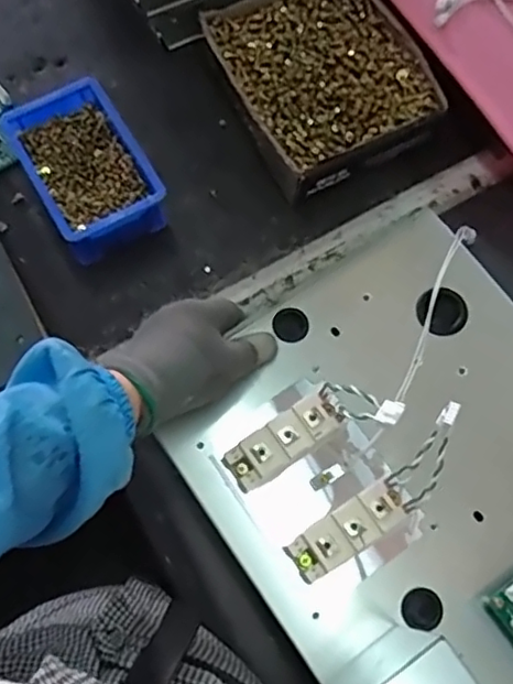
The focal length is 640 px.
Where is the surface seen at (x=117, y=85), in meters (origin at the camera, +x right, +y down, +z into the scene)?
(-0.144, -0.265, 0.687)

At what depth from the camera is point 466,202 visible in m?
0.653

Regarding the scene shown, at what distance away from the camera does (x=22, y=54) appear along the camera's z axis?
2.269ft

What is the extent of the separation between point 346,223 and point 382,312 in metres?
0.139

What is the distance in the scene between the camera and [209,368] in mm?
454

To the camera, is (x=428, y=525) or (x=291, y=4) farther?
(x=291, y=4)

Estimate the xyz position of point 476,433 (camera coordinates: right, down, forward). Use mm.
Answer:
(174, 73, 509)

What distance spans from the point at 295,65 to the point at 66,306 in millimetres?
328

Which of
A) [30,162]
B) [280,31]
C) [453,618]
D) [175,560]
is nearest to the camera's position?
[453,618]

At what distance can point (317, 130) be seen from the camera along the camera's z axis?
63.9 centimetres

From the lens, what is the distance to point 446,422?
420 millimetres

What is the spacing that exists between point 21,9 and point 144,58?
15.1 cm

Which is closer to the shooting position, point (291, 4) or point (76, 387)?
point (76, 387)

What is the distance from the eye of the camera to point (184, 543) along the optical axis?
507 millimetres

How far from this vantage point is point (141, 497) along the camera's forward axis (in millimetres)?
528

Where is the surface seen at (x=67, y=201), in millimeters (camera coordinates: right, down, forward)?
(-171, -127, 594)

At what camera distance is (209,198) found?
63.6 centimetres

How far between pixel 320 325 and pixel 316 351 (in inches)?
0.90

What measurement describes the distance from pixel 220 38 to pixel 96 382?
41.1cm

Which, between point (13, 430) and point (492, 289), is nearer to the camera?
point (13, 430)

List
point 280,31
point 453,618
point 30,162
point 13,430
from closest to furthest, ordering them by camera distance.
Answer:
point 13,430, point 453,618, point 30,162, point 280,31

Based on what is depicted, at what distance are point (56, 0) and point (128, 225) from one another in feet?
1.001

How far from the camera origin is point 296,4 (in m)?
0.679
